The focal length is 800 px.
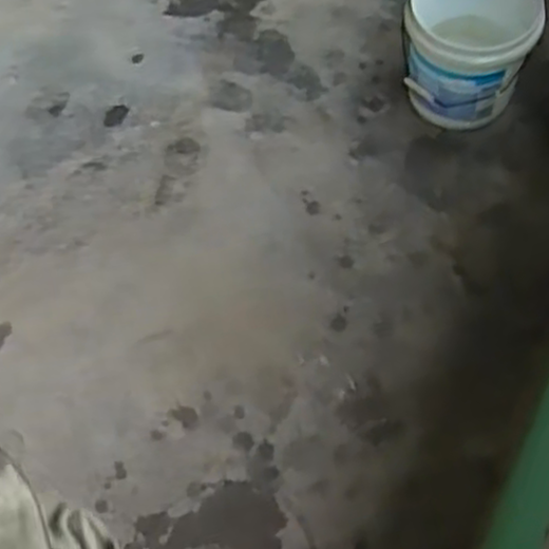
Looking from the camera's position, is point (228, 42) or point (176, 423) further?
point (228, 42)

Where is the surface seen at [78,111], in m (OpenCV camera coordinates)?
(-0.353, -0.291, 1.498)

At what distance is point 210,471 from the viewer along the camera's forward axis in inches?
45.24

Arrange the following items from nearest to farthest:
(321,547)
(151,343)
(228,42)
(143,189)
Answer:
1. (321,547)
2. (151,343)
3. (143,189)
4. (228,42)

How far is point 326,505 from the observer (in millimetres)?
1117

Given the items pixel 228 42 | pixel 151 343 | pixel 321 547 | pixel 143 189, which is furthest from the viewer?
pixel 228 42

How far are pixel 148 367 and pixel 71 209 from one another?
1.093 ft

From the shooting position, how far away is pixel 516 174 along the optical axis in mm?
1333

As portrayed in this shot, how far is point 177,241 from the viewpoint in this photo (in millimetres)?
1349

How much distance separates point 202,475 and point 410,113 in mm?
728

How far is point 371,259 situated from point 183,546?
1.762ft

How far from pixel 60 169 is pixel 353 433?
70.1cm

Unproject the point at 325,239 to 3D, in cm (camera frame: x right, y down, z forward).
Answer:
(8.4, -5.7, 132.8)

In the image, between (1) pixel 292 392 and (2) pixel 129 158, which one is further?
(2) pixel 129 158

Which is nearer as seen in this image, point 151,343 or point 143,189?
point 151,343

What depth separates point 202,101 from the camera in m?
1.482

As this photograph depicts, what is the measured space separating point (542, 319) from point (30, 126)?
945mm

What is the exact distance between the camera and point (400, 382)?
3.896ft

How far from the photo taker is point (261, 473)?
114.2 centimetres

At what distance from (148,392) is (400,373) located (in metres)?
0.384

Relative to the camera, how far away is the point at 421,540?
109.3cm

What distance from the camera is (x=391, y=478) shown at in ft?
3.683

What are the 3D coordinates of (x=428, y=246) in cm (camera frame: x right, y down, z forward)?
(24.9, -4.4, 130.6)
